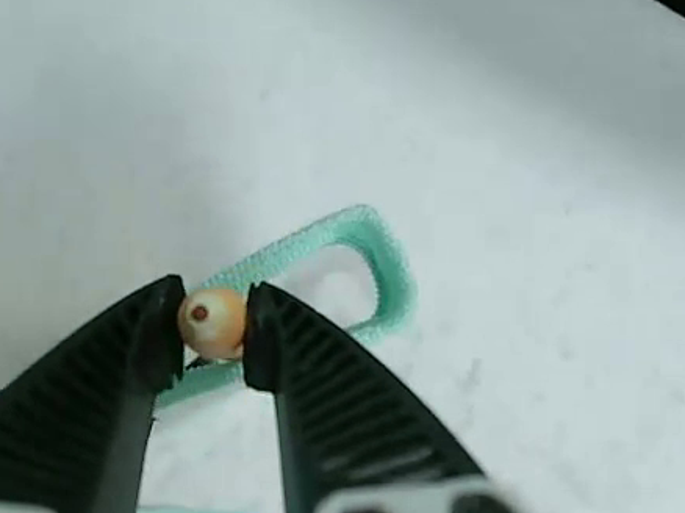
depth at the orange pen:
12.9 cm
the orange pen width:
1.2 cm
